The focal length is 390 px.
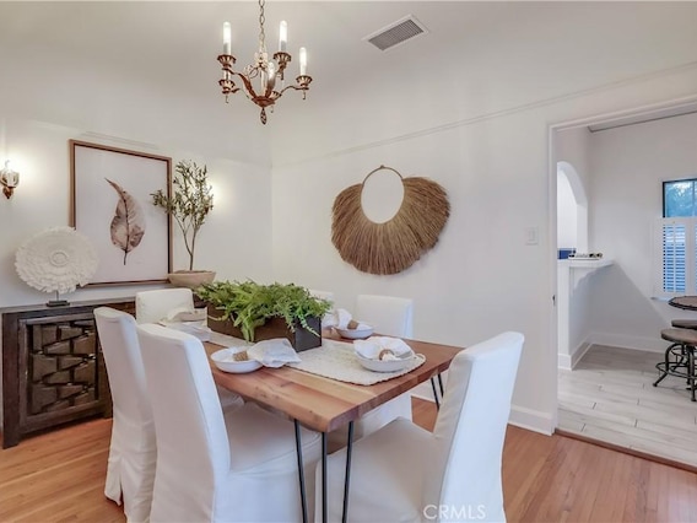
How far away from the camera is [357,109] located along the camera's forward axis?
12.0 ft

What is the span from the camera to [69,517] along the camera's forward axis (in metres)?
1.75

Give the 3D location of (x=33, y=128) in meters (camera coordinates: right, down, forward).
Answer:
(-2.29, -0.97, 2.77)

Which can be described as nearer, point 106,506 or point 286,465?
point 286,465

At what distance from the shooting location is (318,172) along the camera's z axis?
4.05 m

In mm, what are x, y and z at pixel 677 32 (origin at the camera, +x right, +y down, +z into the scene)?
(1808, -1257, 2163)

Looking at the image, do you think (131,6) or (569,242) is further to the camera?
(569,242)

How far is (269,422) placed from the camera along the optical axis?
5.47ft

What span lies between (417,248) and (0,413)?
312 centimetres

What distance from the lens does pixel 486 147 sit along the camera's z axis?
289 centimetres

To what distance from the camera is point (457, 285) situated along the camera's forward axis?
3070 mm

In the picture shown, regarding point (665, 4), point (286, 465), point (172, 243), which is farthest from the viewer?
point (172, 243)

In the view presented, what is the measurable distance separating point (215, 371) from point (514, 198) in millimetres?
2279

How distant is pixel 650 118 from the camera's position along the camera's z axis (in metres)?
4.72

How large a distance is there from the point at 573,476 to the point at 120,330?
2397 mm

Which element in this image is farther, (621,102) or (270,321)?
(621,102)

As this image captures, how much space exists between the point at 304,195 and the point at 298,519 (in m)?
3.21

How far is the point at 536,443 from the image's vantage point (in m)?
2.48

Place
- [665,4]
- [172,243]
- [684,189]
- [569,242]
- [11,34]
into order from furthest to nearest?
[569,242], [684,189], [172,243], [11,34], [665,4]

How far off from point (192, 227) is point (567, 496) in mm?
3489

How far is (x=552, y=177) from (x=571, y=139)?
2.31 meters

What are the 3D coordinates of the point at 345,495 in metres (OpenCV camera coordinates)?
(-0.01, 0.77, 1.28)

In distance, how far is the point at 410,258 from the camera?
10.7 feet
